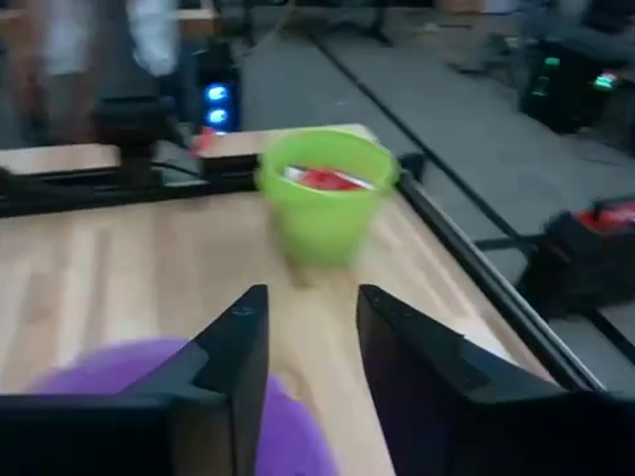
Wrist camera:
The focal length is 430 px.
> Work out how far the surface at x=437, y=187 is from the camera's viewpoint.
That's 2290 mm.
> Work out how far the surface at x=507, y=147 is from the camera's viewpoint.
That's 2745 mm.
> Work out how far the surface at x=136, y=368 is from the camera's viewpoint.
That's 255 mm.
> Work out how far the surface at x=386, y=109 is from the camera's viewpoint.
That's 3091 mm.
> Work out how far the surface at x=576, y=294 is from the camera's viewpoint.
That's 1552 mm.
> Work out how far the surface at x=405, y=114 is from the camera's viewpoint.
That's 3016 mm.
